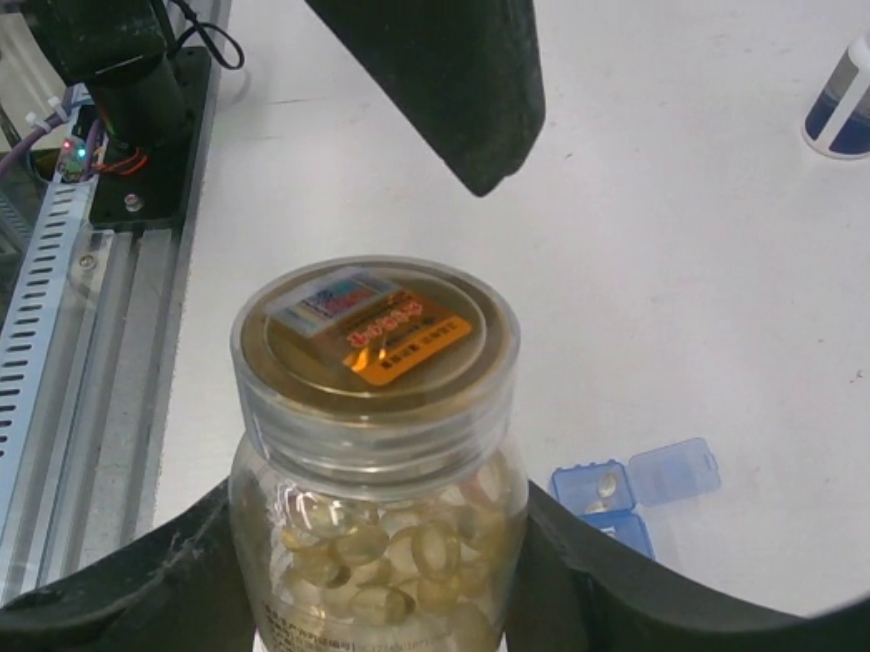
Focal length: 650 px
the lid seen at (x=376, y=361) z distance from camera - 81 millimetres
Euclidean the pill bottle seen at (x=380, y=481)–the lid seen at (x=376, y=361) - 16 millimetres
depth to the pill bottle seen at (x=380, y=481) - 85 millimetres
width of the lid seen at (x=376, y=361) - 36 millimetres
